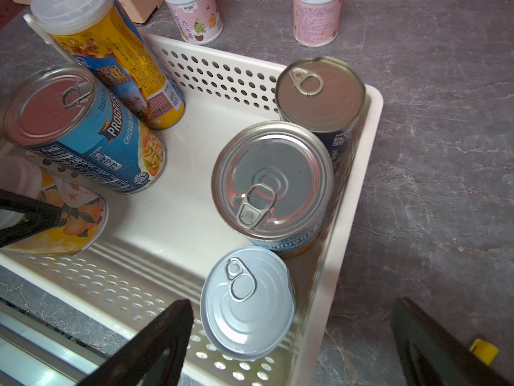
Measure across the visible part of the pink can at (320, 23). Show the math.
Actual span ≈ 7.0 cm
Edges: (293, 23), (339, 23)
Apparent span = 339 - 293 = 46 px
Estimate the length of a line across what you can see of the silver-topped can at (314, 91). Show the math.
Actual span ≈ 7.8 cm
Edges: (288, 66), (353, 129)
Apparent span = √((353 - 288)² + (129 - 66)²) = 91 px
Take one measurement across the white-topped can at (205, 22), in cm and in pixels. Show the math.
Actual span ≈ 7.4 cm
Edges: (175, 22), (222, 22)
Apparent span = 222 - 175 = 47 px
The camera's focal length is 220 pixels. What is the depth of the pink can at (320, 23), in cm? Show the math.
Distance from the camera = focal length · actual span / apparent span = 220 · 7.0 / 46 = 33.5 cm
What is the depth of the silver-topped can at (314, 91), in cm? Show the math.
Distance from the camera = focal length · actual span / apparent span = 220 · 7.8 / 91 = 18.9 cm
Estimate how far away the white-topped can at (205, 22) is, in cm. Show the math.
Distance from the camera = focal length · actual span / apparent span = 220 · 7.4 / 47 = 34.6 cm
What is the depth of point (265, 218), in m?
0.145
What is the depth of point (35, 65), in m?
0.387
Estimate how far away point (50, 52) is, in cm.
39.7
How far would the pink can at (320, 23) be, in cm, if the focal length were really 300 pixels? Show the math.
Distance from the camera = focal length · actual span / apparent span = 300 · 7.0 / 46 = 45.7 cm
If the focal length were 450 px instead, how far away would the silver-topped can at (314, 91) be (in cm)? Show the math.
Distance from the camera = focal length · actual span / apparent span = 450 · 7.8 / 91 = 38.6 cm
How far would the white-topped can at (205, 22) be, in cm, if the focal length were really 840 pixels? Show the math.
Distance from the camera = focal length · actual span / apparent span = 840 · 7.4 / 47 = 132.3 cm
